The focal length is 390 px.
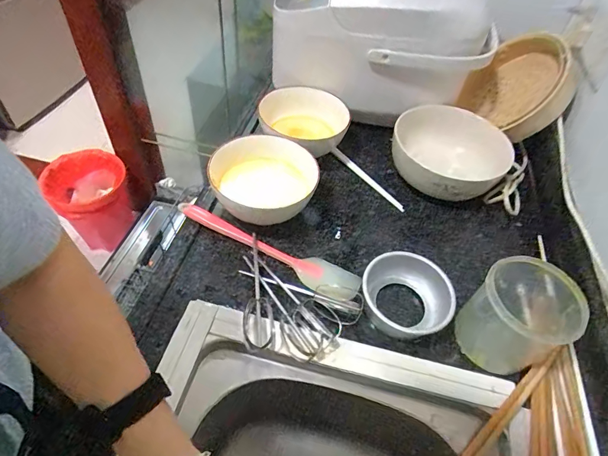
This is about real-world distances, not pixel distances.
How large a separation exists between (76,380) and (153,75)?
4.151ft

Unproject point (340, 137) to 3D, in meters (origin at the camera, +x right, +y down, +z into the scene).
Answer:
(0.061, -0.150, 0.647)

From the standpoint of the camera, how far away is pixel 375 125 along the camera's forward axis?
746mm

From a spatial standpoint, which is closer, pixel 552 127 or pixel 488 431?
pixel 488 431

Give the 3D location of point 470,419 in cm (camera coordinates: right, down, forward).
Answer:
(18.4, 21.2, 43.2)

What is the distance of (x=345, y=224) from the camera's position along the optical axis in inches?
23.91

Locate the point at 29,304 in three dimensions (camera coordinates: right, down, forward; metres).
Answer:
(-0.209, 0.058, 0.297)

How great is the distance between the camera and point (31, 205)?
10.96 inches

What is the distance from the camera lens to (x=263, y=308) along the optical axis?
476 mm

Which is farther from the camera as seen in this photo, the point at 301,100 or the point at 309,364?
the point at 301,100

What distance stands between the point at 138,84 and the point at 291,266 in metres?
0.970

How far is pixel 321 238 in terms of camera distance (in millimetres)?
583

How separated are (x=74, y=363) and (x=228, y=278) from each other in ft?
0.746

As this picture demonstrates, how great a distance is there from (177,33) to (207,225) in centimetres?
92.7

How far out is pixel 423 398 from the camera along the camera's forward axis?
445mm

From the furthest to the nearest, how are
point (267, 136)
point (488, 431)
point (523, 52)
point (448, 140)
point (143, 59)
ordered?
point (143, 59) > point (523, 52) > point (448, 140) > point (267, 136) > point (488, 431)

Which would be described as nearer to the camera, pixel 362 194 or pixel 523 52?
pixel 362 194

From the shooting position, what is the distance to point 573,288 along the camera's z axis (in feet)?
1.318

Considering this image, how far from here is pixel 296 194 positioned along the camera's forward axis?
2.045ft

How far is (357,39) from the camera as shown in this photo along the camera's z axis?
1.969 ft

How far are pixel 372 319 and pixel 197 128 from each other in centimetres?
101.5

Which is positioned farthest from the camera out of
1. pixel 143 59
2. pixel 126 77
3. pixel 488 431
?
pixel 143 59

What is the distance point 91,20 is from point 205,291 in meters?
0.914
